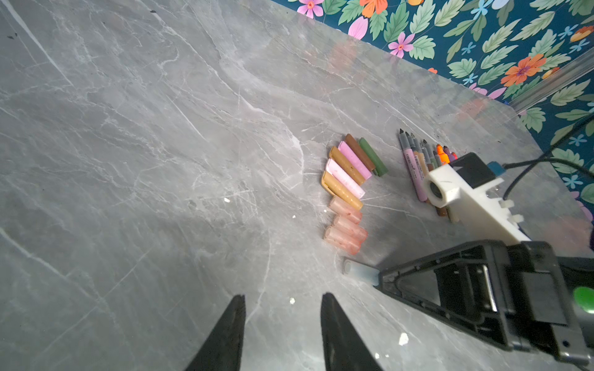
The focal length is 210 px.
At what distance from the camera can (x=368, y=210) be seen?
258 millimetres

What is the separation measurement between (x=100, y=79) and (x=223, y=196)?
0.554 ft

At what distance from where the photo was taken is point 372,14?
45.6cm

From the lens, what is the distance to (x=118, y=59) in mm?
227

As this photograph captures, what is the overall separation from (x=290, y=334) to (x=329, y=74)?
358 millimetres

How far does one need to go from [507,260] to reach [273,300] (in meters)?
0.178

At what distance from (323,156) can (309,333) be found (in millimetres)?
182

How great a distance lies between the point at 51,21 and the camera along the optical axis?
21.8cm

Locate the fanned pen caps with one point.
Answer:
(345, 189)

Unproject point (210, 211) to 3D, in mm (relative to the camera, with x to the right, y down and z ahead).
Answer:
(-69, 20, 192)

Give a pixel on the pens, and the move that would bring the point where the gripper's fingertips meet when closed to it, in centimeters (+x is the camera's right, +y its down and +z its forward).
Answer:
(418, 164), offset (20.4, -8.5, 22.2)

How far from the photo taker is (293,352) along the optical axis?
0.549 ft

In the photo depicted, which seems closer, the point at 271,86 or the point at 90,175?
the point at 90,175

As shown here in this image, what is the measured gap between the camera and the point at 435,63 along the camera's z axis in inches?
21.61

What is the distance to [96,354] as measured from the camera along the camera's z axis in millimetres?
131

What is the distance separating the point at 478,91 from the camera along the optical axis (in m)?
0.624

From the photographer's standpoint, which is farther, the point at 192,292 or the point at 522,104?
the point at 522,104

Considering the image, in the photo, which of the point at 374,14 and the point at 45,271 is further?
the point at 374,14

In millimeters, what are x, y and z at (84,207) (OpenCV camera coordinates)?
(-155, 14, 161)
